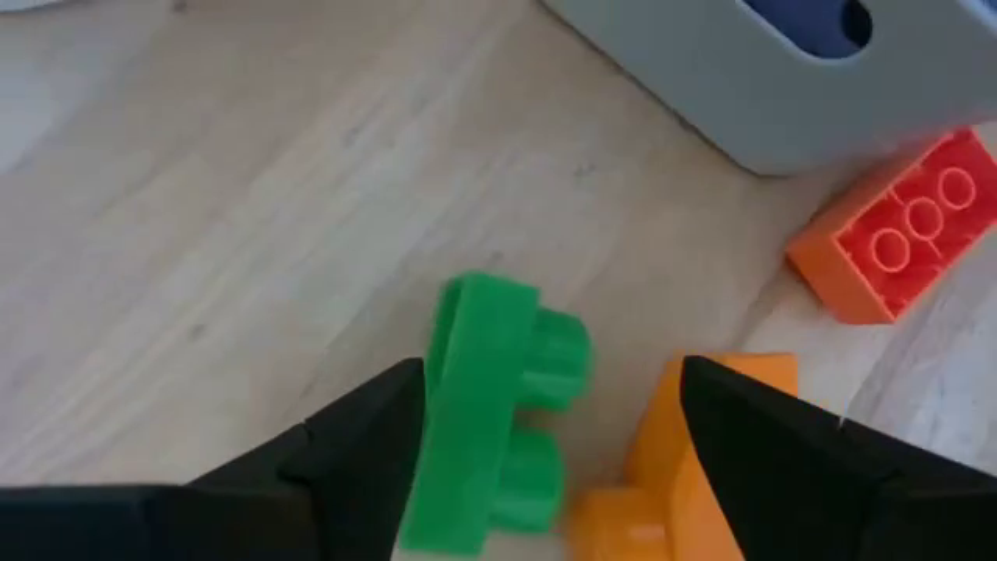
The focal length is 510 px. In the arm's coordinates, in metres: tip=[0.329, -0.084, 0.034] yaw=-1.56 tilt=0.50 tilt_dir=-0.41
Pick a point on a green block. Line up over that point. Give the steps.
Green block: at (499, 407)
Where the gripper would land: (533, 369)
Offset right in the image ≈ -0.009 m
Offset up in the image ≈ -0.008 m
Image right, in the arm's axes = (cos(yaw), sin(yaw)) = (cos(-1.56), sin(-1.56)) = (0.011, -1.000)
Image up, in the arm's axes = (-sin(yaw), cos(yaw)) = (1.000, 0.011)
Move = offset right × image right + offset up × image up = -0.009 × (0.011, -1.000) + (-0.008) × (1.000, 0.011) = (-0.008, 0.009) m
New position = tip + move = (0.329, -0.084) + (-0.008, 0.009) = (0.321, -0.075) m
Distance to move = √((-0.008)² + 0.009²) = 0.012 m
Lined up before moving (within 0.02 m)? 0.012 < 0.02, so yes
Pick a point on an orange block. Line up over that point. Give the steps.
Orange block: at (684, 466)
Where the gripper would land: (533, 369)
Offset right in the image ≈ 0.038 m
Offset up in the image ≈ -0.024 m
Image right, in the arm's axes = (cos(yaw), sin(yaw)) = (cos(-1.56), sin(-1.56)) = (0.011, -1.000)
Image up, in the arm's axes = (-sin(yaw), cos(yaw)) = (1.000, 0.011)
Move = offset right × image right + offset up × image up = 0.038 × (0.011, -1.000) + (-0.024) × (1.000, 0.011) = (-0.024, -0.038) m
New position = tip + move = (0.329, -0.084) + (-0.024, -0.038) = (0.305, -0.122) m
Distance to move = √((-0.024)² + (-0.038)²) = 0.045 m
Lined up before moving (within 0.02 m)? 0.045 ≥ 0.02, so no
